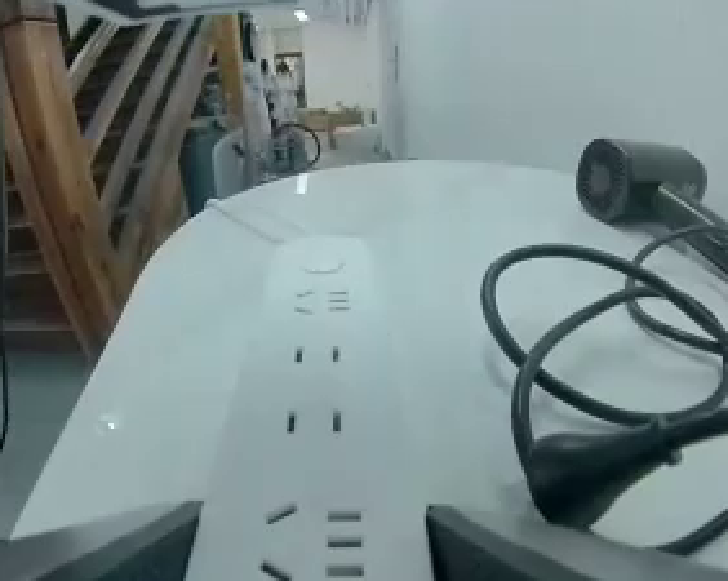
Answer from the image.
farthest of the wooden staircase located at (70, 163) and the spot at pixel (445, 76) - the spot at pixel (445, 76)
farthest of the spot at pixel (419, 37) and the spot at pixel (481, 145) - the spot at pixel (419, 37)
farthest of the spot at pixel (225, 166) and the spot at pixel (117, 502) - the spot at pixel (225, 166)
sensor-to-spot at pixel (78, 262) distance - 923 millimeters
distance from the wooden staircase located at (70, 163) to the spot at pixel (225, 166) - 1297 millimeters
